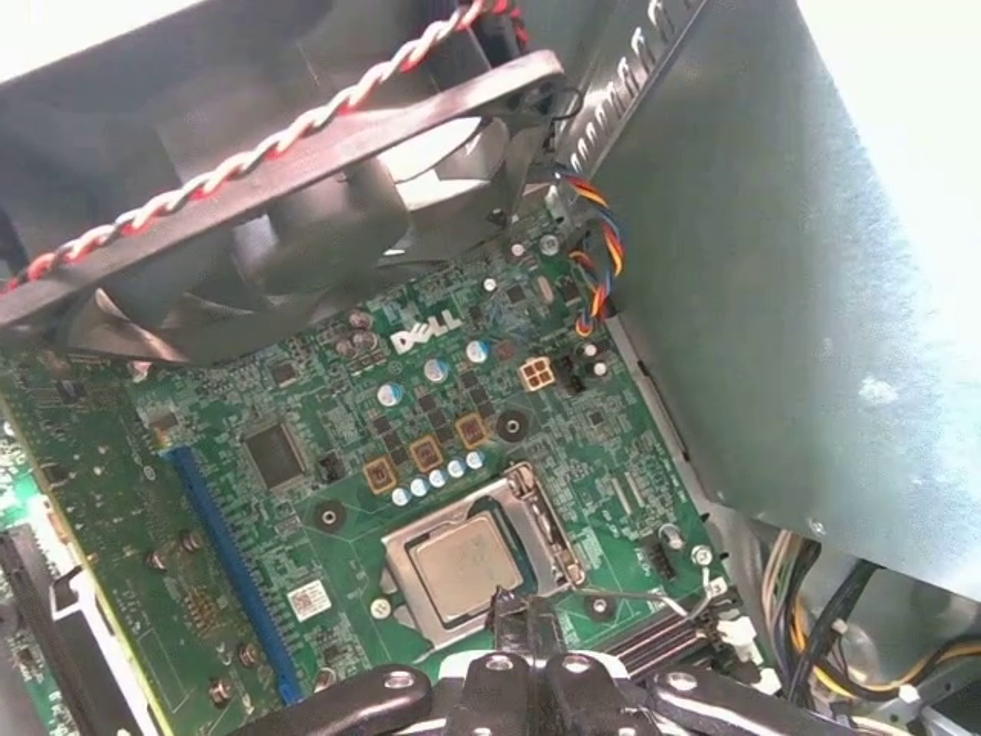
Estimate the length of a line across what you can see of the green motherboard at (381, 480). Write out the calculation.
Physical size ≈ 18.6 cm
Opposite edges: (86, 560), (646, 409)
Size in pixels = sqrt((646 - 86)^2 + (560 - 409)^2) = 580 px
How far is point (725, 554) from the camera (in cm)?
24.5
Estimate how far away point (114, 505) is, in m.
0.17
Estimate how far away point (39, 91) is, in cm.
7.6
